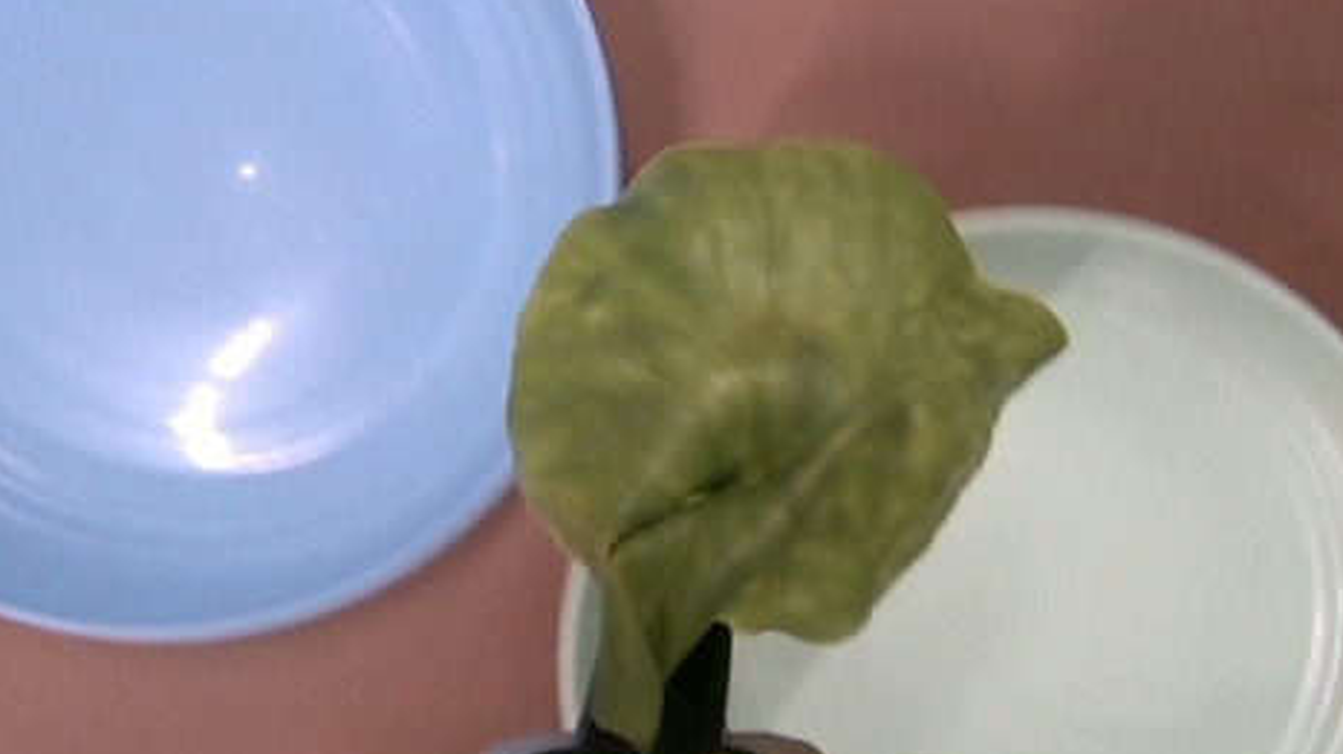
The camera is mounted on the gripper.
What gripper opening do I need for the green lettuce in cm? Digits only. 6.5
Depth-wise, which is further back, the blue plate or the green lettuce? blue plate
